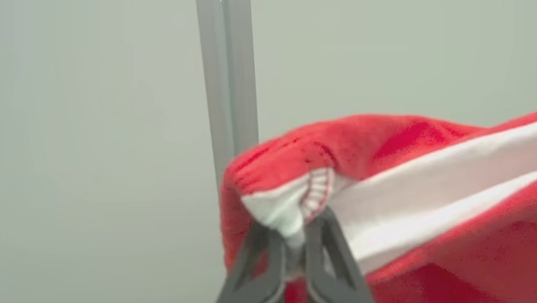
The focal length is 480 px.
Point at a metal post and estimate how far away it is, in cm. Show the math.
Position in the image: (222, 3)
Edge pixels: (198, 21), (251, 18)
Apparent size = √((251 − 198)² + (21 − 18)²) = 53 px
True size ≈ 5.5 cm
Distance = focal length × true size ÷ apparent size = 480 × 5.5 ÷ 53 = 49.8 cm
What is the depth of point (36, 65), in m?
0.43
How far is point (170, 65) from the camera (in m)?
0.48
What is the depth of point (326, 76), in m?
0.56
